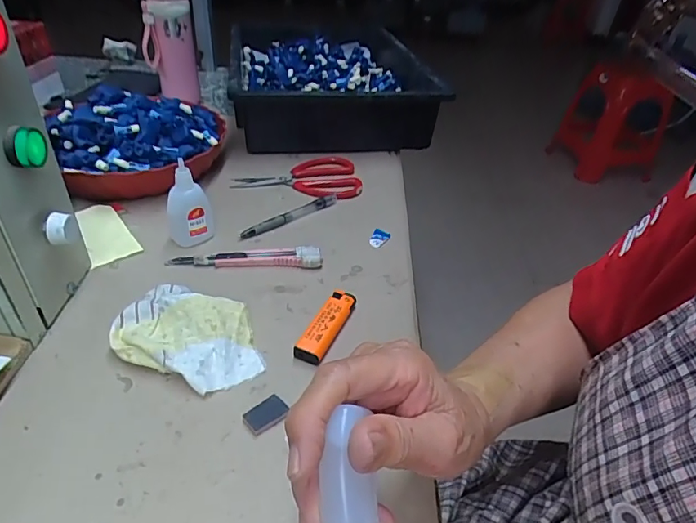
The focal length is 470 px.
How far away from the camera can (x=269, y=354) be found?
38.6cm

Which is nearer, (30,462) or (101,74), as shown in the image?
(30,462)

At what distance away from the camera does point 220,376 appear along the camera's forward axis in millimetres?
357

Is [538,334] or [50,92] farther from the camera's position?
[50,92]

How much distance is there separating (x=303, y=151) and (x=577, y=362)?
458mm

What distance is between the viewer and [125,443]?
1.038 feet

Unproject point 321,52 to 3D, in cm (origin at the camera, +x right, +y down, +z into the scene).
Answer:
(-4.7, -37.3, 84.1)

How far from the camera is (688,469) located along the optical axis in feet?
0.65

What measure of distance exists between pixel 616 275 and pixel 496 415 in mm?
132

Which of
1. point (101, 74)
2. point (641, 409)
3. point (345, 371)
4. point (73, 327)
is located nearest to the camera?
point (345, 371)

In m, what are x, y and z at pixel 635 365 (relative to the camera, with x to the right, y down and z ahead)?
(0.150, 0.054, 0.244)

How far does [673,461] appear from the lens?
20.4 cm

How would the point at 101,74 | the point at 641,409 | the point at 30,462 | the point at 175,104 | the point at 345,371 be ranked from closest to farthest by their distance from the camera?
the point at 345,371 < the point at 641,409 < the point at 30,462 < the point at 175,104 < the point at 101,74

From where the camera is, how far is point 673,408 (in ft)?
0.72

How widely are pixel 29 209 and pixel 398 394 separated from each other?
311 millimetres

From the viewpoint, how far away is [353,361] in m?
0.21

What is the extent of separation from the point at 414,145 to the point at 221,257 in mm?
365

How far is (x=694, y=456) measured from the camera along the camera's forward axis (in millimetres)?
198

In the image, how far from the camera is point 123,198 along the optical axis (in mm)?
541

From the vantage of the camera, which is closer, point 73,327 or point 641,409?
point 641,409

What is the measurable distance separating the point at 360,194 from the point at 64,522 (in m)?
0.43

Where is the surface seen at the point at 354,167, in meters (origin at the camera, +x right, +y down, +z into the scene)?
(0.009, -0.126, 0.626)

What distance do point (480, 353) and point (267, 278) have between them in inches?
8.58
